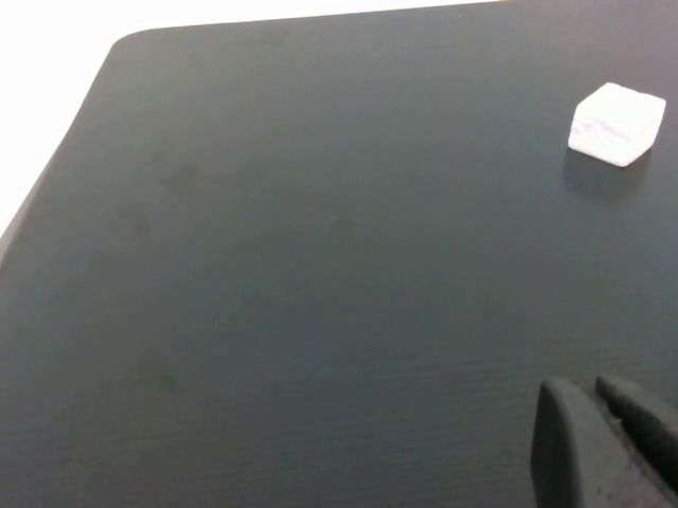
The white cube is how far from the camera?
34.6 cm.
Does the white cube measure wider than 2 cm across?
Yes.
